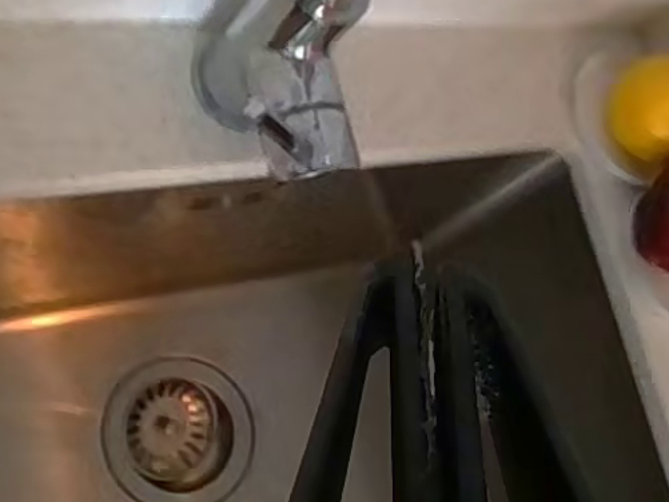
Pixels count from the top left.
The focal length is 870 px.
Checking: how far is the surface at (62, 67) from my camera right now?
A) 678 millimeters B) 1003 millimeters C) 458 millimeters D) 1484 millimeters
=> C
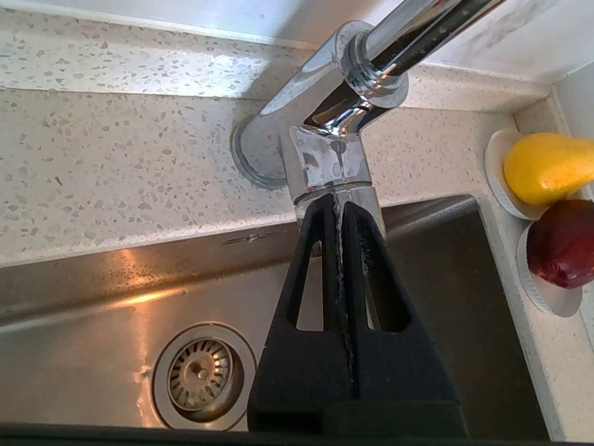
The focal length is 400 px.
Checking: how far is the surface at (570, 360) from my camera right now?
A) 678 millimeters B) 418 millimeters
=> B
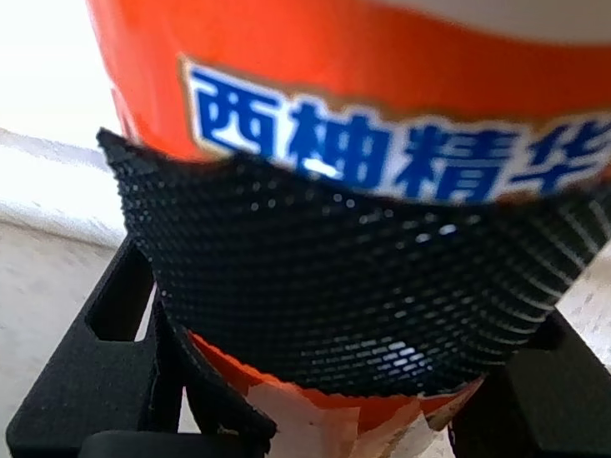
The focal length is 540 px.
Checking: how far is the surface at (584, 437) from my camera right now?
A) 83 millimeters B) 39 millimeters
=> A
